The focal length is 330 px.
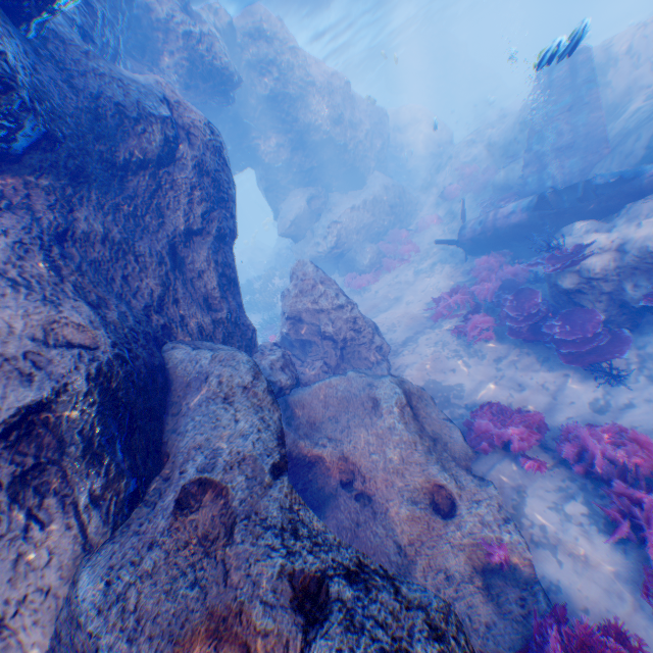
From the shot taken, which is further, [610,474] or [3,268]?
[610,474]

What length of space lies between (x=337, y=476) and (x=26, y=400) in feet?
15.3

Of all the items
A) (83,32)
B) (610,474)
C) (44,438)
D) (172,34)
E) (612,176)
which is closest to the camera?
(44,438)

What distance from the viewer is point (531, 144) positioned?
39.9 ft

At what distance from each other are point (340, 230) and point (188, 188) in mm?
11367

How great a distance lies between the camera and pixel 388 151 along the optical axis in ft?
83.6

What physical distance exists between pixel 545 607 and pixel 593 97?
46.3 feet

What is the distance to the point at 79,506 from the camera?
321 centimetres

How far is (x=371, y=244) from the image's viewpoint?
17.2m

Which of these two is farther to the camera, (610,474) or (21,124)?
(610,474)

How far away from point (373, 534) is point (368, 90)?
67.8 m

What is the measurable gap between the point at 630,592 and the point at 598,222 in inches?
309

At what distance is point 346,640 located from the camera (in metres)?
2.12

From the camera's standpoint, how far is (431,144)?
25.5 meters

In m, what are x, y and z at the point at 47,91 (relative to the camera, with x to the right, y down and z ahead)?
(-3.95, -3.33, 4.62)

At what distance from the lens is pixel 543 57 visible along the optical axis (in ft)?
22.6

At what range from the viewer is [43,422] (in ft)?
10.4

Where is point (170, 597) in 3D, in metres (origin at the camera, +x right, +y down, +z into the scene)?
(-1.29, 2.24, 2.70)

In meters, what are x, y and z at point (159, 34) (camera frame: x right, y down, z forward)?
(-4.99, -8.74, 9.77)

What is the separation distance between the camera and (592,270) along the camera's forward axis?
23.9 ft

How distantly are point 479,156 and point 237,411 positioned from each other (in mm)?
20583

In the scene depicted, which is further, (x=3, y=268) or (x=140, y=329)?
(x=140, y=329)

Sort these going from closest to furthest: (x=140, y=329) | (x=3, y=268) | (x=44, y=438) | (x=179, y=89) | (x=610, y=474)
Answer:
(x=44, y=438), (x=3, y=268), (x=140, y=329), (x=610, y=474), (x=179, y=89)
